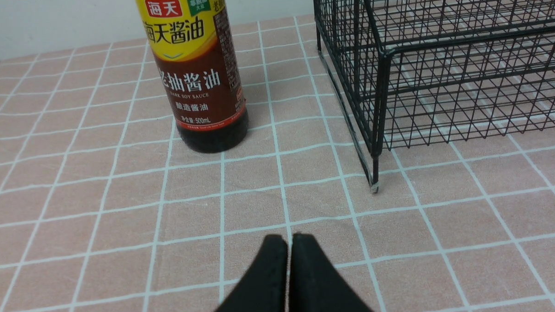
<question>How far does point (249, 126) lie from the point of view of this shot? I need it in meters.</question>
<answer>about 0.407 meters</answer>
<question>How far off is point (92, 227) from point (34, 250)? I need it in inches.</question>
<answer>about 1.7 inches</answer>
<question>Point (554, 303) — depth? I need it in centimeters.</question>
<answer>about 25.7 centimeters</answer>
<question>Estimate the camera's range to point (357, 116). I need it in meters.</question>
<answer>about 0.360 meters</answer>
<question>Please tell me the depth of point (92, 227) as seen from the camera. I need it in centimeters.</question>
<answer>about 33.1 centimeters</answer>
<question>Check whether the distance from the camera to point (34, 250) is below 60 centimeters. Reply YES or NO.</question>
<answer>YES</answer>
